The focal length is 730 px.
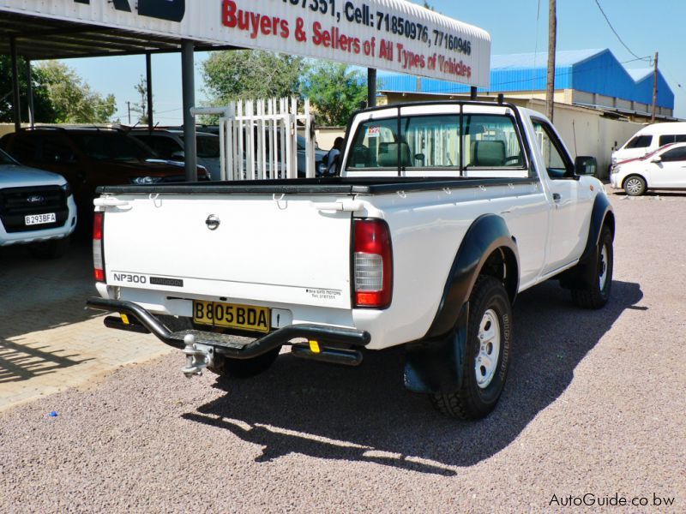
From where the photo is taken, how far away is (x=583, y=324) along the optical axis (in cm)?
695

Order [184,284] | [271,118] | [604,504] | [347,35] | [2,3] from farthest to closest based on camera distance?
[347,35] > [271,118] > [2,3] > [184,284] > [604,504]

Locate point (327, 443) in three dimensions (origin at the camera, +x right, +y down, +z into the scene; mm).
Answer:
(-87, 1085, 4270)

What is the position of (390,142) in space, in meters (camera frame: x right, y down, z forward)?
(0.41, -0.99, 6.36)

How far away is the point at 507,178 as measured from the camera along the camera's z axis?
5.06m

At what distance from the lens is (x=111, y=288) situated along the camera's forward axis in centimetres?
446

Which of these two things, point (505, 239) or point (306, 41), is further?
point (306, 41)

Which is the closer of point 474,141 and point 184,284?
point 184,284

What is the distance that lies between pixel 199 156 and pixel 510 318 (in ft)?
35.7

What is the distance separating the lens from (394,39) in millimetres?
13383

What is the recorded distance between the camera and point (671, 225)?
15.1 meters

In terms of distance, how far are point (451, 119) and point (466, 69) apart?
11.4 m

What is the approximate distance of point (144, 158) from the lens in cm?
1268

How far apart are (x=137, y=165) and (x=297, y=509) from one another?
30.7 feet

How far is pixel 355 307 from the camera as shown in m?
3.61

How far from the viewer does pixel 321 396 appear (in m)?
5.05

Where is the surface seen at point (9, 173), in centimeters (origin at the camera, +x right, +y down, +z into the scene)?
(-435, -109, 956)

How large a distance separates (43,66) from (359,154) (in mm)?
73418

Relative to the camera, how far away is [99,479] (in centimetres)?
381

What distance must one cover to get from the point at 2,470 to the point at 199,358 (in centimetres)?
121

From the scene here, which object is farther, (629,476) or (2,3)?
(2,3)

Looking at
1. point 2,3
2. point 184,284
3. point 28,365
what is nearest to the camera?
point 184,284

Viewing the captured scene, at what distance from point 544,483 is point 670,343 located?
3.15m
